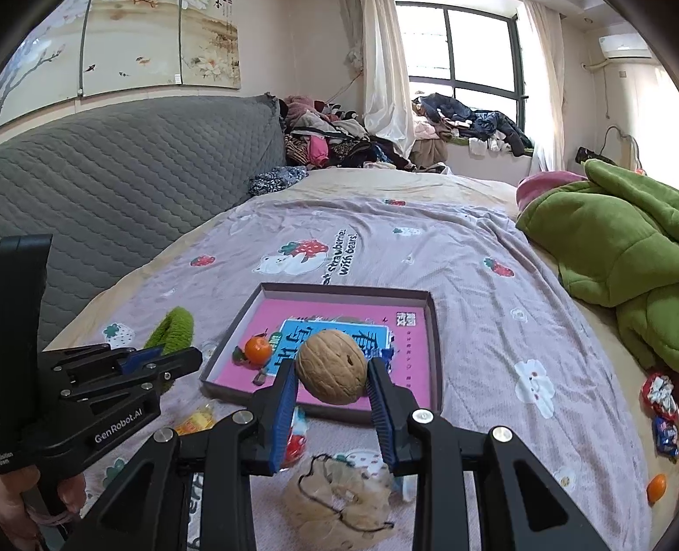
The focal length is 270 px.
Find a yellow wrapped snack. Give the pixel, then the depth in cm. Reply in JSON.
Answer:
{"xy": [196, 422], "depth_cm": 24.7}

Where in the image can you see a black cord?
[340,513]

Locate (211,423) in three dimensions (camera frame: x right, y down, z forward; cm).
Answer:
(-14.6, 16.7, 24.7)

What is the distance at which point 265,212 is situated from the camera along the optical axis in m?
0.878

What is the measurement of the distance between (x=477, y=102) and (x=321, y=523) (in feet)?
11.979

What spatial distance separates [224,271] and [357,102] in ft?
7.834

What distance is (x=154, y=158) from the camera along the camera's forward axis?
28.49 inches

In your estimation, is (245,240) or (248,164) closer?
(245,240)

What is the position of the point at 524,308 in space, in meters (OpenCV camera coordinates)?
(0.339, 0.053, 0.405)

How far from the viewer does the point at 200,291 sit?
0.514 m

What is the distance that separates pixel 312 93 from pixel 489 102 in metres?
2.089

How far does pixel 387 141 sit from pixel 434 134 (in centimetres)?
60.2

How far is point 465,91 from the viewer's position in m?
2.405

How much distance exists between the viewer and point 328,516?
14.4 cm

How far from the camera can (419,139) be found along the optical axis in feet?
7.382

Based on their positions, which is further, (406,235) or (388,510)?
(406,235)

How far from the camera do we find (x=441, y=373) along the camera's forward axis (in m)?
0.289

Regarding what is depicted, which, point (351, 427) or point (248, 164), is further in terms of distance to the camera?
point (248, 164)

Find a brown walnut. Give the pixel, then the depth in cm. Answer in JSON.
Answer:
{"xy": [332, 367], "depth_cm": 10.6}

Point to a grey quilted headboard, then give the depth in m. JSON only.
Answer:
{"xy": [117, 175], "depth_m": 0.585}

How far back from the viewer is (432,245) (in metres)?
0.617
